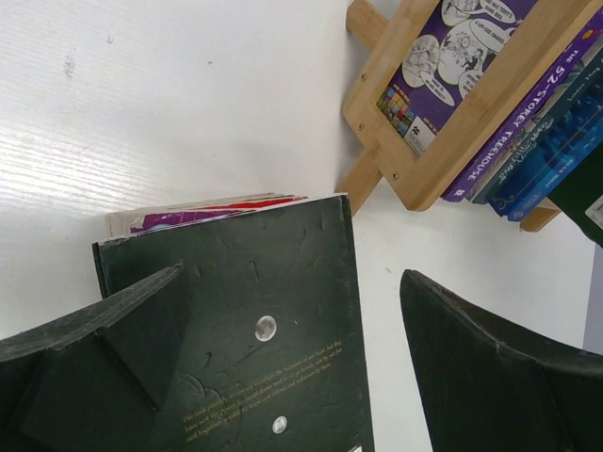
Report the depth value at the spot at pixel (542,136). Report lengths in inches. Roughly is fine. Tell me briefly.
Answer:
The spot at pixel (542,136) is at a depth of 12 inches.
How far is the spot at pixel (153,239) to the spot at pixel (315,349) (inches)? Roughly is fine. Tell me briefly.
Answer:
From the spot at pixel (153,239) to the spot at pixel (315,349) it is 5 inches.
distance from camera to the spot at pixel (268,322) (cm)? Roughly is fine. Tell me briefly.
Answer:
Looking through the camera, the spot at pixel (268,322) is about 22 centimetres away.
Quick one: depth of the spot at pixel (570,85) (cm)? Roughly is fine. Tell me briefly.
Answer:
The spot at pixel (570,85) lies at roughly 28 centimetres from the camera.
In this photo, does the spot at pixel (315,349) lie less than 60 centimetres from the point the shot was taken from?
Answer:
Yes
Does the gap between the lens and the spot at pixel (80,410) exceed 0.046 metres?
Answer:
Yes
